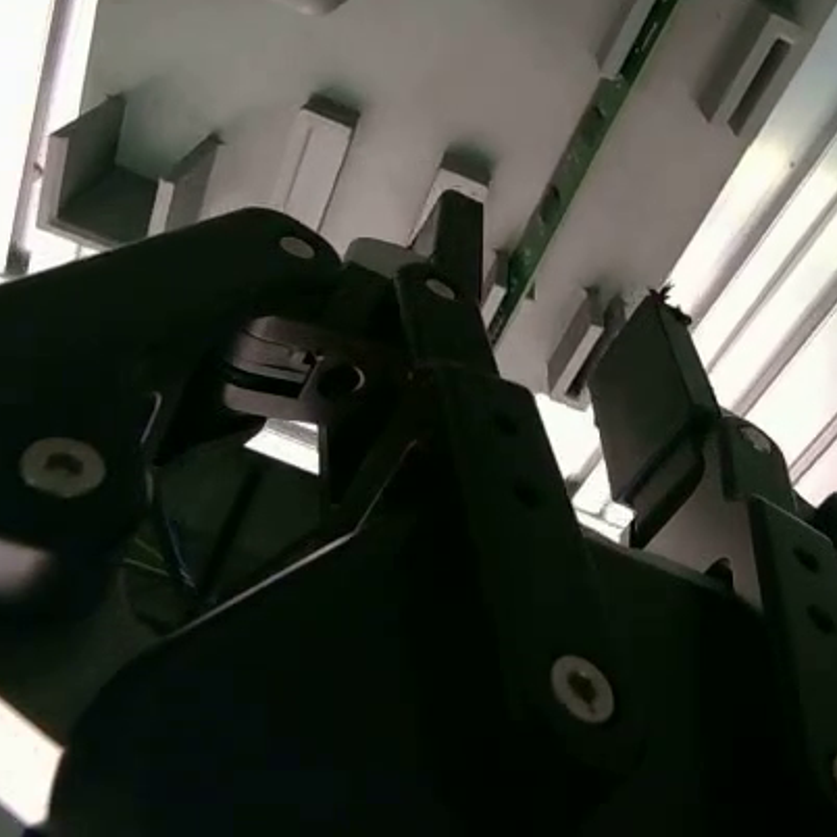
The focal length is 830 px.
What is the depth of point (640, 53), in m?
0.24
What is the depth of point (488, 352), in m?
0.10
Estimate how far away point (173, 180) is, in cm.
24.7
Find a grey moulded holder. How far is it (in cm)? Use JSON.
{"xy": [98, 203], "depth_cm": 26.7}
